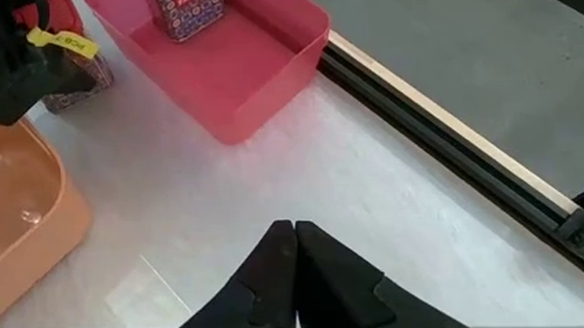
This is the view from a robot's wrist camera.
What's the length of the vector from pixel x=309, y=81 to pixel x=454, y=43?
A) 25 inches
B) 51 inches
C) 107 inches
B)
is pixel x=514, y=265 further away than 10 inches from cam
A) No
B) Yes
B)
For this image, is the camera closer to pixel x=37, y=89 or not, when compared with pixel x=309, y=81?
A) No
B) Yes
B)
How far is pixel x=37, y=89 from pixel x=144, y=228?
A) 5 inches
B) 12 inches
A)
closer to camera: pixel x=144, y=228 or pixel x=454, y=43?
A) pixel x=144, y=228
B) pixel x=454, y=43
A)
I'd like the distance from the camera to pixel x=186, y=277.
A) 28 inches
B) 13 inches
B)
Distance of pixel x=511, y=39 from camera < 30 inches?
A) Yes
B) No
B)
